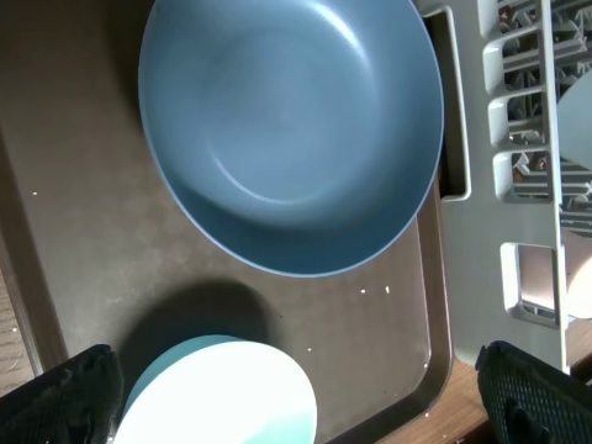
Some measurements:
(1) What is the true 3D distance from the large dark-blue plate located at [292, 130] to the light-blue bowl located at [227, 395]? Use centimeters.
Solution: 18.4
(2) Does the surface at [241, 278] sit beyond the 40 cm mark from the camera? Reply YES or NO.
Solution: NO
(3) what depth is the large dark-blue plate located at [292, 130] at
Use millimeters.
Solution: 277
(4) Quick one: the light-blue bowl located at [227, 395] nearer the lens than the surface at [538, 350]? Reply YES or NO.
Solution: YES
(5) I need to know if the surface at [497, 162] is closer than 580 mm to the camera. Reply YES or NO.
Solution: YES
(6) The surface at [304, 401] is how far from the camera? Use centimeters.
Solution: 25.2
